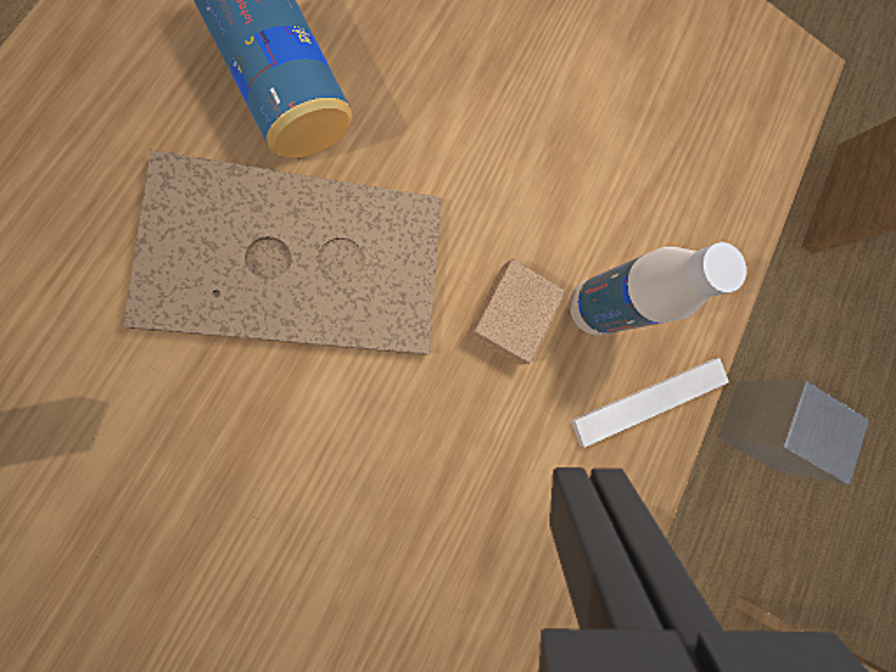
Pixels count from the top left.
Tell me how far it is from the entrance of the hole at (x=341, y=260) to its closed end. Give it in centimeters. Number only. 0.3
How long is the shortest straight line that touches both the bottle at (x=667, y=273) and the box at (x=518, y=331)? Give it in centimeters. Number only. 1.7
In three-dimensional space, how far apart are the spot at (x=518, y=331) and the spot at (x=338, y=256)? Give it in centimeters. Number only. 15.3
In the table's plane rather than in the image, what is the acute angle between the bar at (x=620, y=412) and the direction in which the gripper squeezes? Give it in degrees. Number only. 20
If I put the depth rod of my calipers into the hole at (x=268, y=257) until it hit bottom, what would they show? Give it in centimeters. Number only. 0.7
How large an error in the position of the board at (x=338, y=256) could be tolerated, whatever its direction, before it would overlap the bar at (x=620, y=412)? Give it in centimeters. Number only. 13.7
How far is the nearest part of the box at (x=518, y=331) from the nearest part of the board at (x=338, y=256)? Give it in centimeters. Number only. 3.2
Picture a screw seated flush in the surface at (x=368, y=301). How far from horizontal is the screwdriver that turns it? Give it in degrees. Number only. 90
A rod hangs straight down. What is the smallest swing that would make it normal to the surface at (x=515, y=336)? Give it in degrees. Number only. 0
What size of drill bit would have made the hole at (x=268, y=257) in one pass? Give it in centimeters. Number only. 3.2
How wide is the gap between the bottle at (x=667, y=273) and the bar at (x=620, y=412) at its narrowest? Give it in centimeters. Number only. 5.8
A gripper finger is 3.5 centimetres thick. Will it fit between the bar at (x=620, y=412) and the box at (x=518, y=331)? yep
